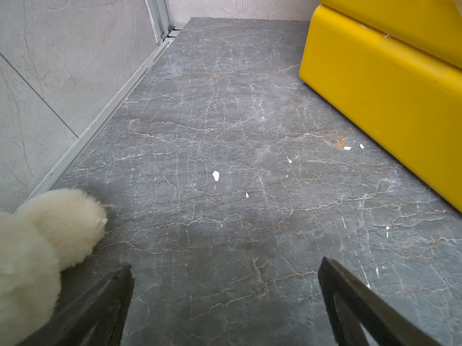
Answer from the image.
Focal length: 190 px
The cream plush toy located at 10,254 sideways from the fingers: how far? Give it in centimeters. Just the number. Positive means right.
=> -9.8
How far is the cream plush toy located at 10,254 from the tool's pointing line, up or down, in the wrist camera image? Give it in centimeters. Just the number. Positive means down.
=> -1.5
